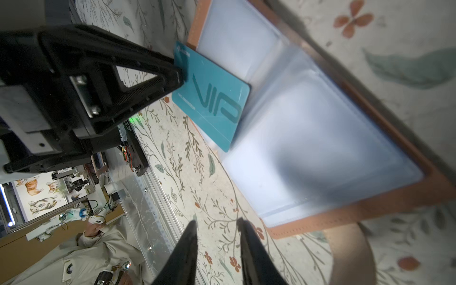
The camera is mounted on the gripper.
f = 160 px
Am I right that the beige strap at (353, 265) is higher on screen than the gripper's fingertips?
No.

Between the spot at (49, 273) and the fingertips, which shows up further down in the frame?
In the frame, the spot at (49, 273) appears further down.

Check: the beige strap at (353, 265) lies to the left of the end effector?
no

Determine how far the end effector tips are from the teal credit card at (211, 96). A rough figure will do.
Measured from the fingertips, the teal credit card at (211, 96) is 9 cm away.

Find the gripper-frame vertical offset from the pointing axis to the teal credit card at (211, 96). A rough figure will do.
The up/down move of the end effector in its own frame that lines it up with the teal credit card at (211, 96) is 6 cm up.

